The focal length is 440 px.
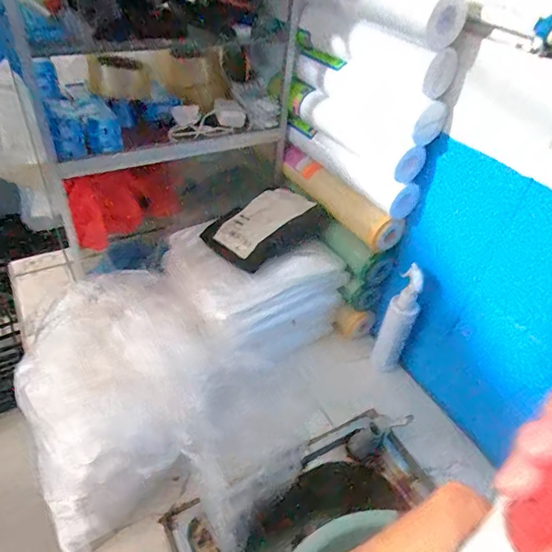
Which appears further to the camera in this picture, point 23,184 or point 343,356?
point 23,184

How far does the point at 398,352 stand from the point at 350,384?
0.376 ft

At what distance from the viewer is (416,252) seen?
2.453 feet

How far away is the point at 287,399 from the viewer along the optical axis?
2.408 feet

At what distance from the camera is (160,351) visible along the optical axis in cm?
62.4

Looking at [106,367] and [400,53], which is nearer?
[106,367]

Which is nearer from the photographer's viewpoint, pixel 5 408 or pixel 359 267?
pixel 359 267

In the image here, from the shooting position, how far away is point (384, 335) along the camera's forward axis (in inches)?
31.49

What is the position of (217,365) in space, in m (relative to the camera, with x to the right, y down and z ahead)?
(-0.087, 0.133, 0.645)

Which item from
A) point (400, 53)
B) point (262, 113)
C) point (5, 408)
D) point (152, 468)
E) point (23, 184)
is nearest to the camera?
point (152, 468)

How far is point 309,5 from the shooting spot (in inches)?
28.07

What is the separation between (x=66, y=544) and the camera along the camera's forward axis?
1.774ft

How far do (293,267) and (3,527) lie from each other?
58.32 inches

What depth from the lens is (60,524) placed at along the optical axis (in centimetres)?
53.4

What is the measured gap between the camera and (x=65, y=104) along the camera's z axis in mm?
710

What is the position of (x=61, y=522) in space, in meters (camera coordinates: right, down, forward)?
(-0.263, 0.302, 0.534)

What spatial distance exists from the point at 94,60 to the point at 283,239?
458 mm

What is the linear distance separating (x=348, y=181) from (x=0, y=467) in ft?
5.151

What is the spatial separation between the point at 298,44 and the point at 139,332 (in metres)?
0.547

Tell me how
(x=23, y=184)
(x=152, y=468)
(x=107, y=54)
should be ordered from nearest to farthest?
(x=152, y=468) < (x=107, y=54) < (x=23, y=184)

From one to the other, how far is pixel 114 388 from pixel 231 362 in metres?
0.169

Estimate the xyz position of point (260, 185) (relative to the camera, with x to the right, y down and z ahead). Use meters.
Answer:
(-0.032, -0.193, 0.929)

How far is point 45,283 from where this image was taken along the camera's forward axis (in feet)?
3.109
